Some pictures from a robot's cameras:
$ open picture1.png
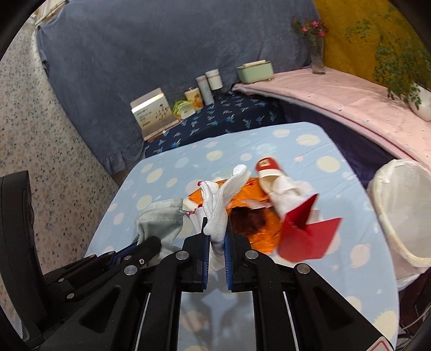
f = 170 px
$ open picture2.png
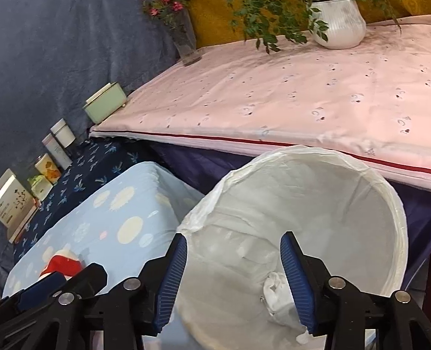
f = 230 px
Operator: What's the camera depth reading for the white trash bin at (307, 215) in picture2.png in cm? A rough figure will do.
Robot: Close to 34 centimetres.
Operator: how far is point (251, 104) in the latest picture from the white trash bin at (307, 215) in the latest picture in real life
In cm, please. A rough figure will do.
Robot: Roughly 21 centimetres.
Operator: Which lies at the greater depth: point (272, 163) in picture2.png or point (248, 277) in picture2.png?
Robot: Point (248, 277) in picture2.png is more distant.
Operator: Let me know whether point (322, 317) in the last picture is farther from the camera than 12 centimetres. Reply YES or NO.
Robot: NO.
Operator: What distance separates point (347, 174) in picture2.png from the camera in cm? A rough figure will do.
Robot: Depth: 24 centimetres.
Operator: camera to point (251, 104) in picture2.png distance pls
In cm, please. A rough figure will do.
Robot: I'd estimate 40 centimetres.
